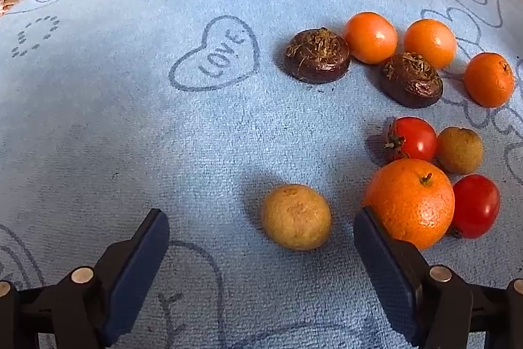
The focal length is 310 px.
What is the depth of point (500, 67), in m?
0.158
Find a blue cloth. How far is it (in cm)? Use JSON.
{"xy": [94, 110], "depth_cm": 17.0}
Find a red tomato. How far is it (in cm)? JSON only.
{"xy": [476, 192], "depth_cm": 11.1}
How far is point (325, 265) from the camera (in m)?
0.117
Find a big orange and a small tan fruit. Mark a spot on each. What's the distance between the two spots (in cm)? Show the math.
Big orange: pixel (411, 197), depth ≈ 10.4 cm
Small tan fruit: pixel (296, 217), depth ≈ 10.9 cm
Difference in the image plane ≈ 4.4 cm
Depth difference = 10.9 - 10.4 = 0.5 cm
Distance = √(difference in the image plane² + depth difference²) = √(4.4² + 0.5²) = 4.4 cm
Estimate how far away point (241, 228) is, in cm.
12.8
